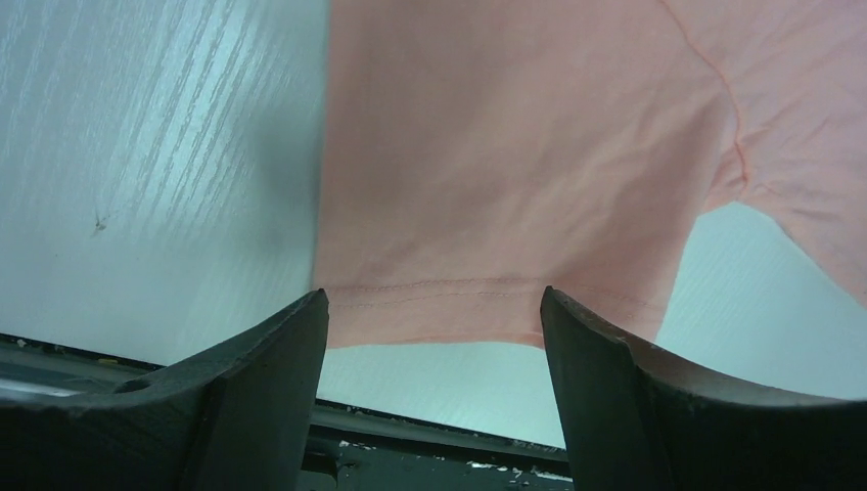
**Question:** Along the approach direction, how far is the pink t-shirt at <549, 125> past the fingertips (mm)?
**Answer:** Depth-wise, along the approach, the pink t-shirt at <549, 125> lies in front of the fingers by 63 mm.

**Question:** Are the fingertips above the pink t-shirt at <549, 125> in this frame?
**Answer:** No.

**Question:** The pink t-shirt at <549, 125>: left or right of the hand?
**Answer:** Relative to my fingers, the pink t-shirt at <549, 125> is on my right.

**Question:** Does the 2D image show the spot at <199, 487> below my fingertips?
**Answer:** Yes.

